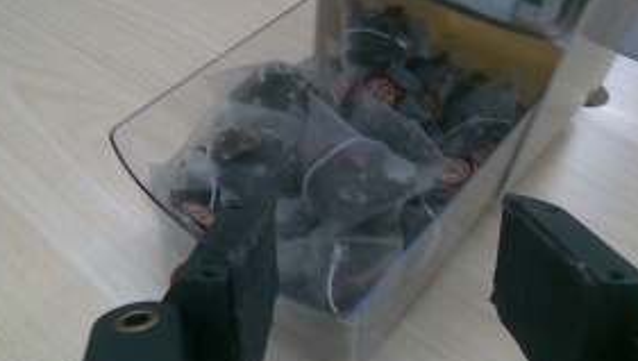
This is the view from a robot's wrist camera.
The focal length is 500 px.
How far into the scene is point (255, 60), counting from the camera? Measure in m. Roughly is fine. Approx. 0.23 m
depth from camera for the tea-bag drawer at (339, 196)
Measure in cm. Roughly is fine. Approx. 18 cm
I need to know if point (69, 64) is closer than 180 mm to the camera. No
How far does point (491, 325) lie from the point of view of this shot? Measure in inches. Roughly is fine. Approx. 8 in
